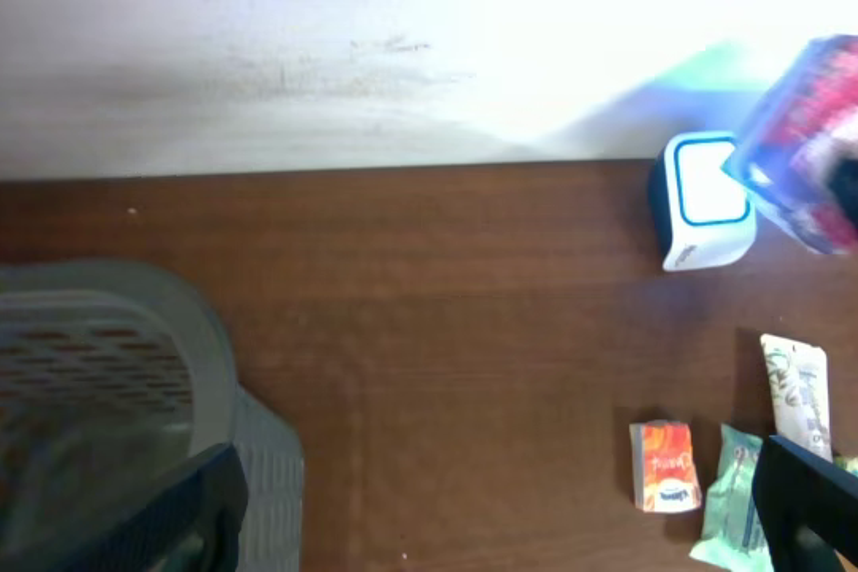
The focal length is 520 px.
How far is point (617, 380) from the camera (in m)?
0.52
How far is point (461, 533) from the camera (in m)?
0.46
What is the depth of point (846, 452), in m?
0.51
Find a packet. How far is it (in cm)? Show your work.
Location: (666, 485)
Opposite edges: (662, 422), (669, 512)
Apparent span = √((669 − 662)² + (512 − 422)²) = 90 px
True span ≈ 7.8 cm
Depth = focal length × true span / apparent span = 520 × 7.8 / 90 = 45.1 cm
